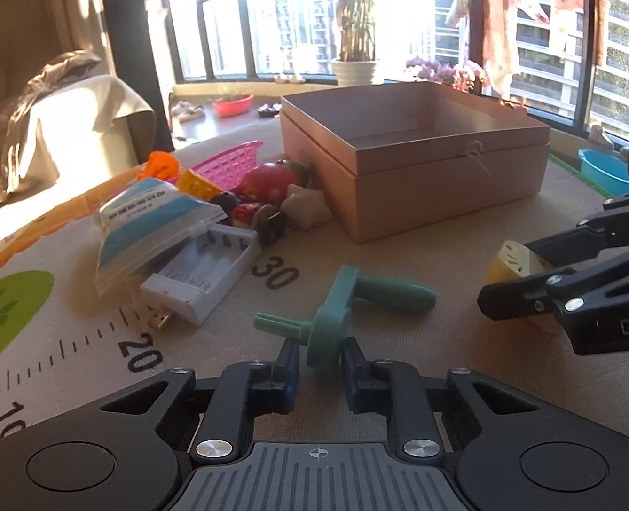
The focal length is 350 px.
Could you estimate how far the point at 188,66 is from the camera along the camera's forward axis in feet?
11.385

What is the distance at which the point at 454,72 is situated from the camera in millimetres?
1480

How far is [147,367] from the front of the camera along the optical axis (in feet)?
0.563

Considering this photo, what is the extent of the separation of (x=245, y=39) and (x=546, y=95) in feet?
8.498

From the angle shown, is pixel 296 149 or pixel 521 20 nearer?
pixel 296 149

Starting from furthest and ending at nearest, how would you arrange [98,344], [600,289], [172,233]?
1. [172,233]
2. [98,344]
3. [600,289]

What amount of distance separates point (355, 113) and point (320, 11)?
2667 millimetres

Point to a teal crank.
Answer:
[340, 308]

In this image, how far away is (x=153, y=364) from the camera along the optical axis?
6.83 inches

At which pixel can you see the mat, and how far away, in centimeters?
[210, 347], 18.2 centimeters

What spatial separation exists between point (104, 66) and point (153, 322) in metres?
1.110

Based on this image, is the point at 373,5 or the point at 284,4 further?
the point at 284,4

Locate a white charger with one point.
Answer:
(204,275)

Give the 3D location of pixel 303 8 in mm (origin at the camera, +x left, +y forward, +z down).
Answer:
(95, 2397, -2051)

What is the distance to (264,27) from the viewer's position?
268.1cm

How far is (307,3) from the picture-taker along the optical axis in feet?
7.703

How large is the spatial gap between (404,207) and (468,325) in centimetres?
9.4

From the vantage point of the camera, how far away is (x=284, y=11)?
2502mm

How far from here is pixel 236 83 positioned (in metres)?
2.984

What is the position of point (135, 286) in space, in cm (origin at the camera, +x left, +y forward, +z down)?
(12.8, 22.8, 2.1)
